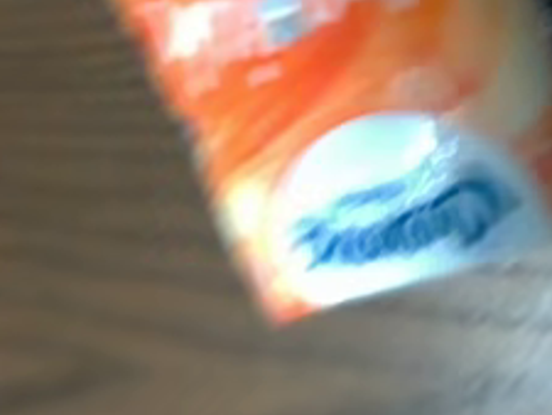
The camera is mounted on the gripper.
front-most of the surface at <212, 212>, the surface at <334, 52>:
surface at <334, 52>
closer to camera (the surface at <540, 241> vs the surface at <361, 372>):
surface at <540, 241>
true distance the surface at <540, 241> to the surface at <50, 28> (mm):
102
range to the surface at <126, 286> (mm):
167
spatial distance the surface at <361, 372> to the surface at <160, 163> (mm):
53
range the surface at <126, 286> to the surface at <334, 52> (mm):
88
